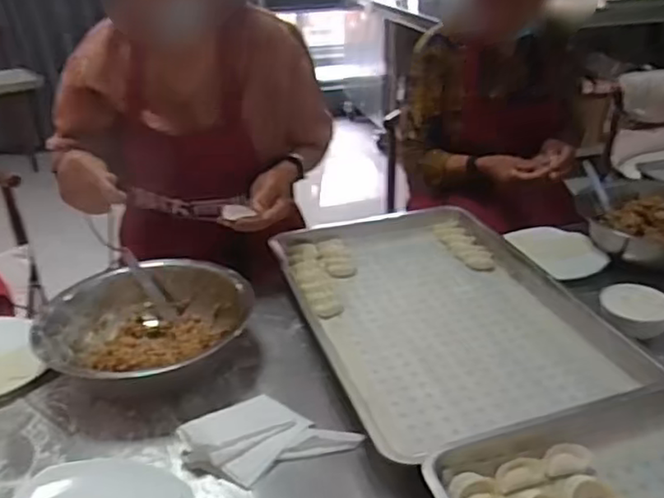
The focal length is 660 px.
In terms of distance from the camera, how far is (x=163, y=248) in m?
1.217

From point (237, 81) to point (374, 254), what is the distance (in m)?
0.384

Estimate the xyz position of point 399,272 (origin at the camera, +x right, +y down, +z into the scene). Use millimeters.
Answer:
(117, 40, 1135)

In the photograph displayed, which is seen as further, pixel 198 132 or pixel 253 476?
pixel 198 132

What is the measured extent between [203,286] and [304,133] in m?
0.364

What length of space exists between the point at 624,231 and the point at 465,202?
0.419 m

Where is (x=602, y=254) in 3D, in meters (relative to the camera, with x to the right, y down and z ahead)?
(0.474, 0.010, 1.134)

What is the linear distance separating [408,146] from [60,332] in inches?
35.52

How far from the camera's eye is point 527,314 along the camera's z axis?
39.49 inches

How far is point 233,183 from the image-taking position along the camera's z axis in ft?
3.855

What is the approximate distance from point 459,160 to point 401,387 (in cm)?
80.9

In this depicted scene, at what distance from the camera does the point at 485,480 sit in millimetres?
672

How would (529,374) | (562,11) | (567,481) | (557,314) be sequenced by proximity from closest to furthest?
(567,481) → (529,374) → (557,314) → (562,11)

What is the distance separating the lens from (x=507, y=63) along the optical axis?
144.8 centimetres

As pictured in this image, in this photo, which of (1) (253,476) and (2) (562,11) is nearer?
(1) (253,476)

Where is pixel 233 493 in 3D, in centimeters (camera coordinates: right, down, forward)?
(-10.7, 26.6, 71.8)

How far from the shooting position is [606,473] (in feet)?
2.338

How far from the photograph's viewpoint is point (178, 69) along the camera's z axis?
110.8 cm

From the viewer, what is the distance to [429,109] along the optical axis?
147.2cm

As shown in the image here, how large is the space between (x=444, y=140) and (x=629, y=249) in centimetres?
55.6

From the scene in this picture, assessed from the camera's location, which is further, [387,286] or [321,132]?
[321,132]

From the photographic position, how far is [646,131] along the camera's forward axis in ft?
6.394

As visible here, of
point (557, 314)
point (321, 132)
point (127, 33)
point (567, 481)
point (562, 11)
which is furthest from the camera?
point (562, 11)
